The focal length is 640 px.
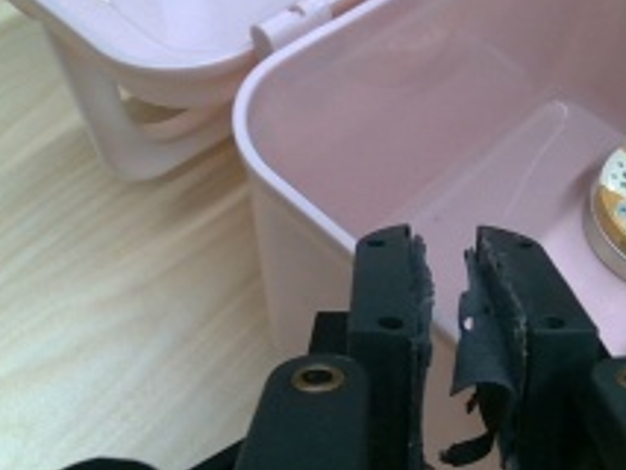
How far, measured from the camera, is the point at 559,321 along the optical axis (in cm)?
7.7

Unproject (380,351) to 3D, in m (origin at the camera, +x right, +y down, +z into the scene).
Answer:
(0.008, 0.014, 0.078)

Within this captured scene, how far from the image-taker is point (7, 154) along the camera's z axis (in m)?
0.30

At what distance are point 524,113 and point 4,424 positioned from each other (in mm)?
257

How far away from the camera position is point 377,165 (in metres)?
0.23

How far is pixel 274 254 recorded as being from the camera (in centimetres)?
15.9

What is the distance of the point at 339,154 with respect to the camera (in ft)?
0.68

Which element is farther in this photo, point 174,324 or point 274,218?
point 174,324

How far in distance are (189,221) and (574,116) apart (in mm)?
196

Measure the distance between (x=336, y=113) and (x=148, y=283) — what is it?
118mm

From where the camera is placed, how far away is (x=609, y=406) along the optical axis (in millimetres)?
64

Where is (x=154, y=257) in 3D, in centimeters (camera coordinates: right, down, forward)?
(-6.4, 0.9, 27.0)

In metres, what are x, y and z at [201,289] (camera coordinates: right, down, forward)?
(-0.044, 0.022, 0.263)

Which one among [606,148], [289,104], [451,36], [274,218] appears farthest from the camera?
[606,148]

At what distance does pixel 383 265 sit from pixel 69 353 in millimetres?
188

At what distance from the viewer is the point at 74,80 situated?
222 mm

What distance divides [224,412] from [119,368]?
43mm

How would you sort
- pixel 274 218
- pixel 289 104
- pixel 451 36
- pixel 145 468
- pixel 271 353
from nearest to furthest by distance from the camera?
pixel 145 468 → pixel 274 218 → pixel 289 104 → pixel 451 36 → pixel 271 353

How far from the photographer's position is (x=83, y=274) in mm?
265

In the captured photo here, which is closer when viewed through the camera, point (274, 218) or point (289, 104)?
point (274, 218)

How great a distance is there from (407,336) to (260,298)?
18.6cm

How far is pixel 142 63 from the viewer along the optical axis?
171mm

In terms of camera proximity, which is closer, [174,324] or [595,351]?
[595,351]
